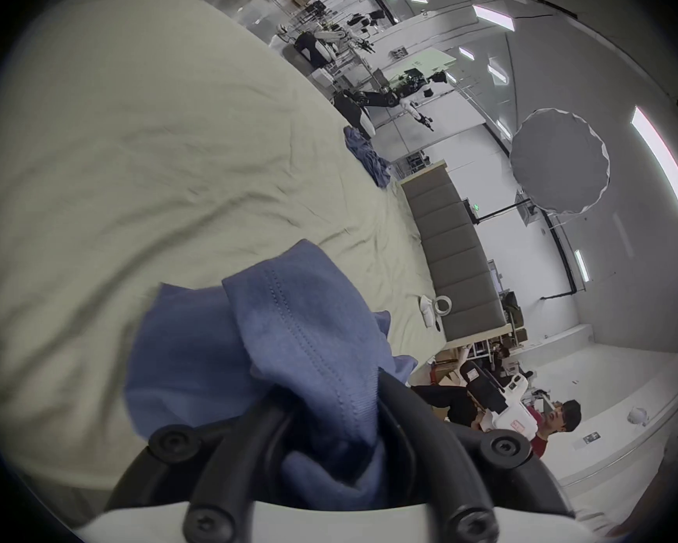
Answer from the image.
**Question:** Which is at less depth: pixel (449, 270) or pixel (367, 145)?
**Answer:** Pixel (367, 145)

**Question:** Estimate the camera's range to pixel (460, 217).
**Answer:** 116.8 cm

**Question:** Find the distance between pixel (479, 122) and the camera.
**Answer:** 209.7 cm

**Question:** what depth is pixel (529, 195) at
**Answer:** 114.4 cm

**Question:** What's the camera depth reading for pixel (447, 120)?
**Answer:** 241.2 cm

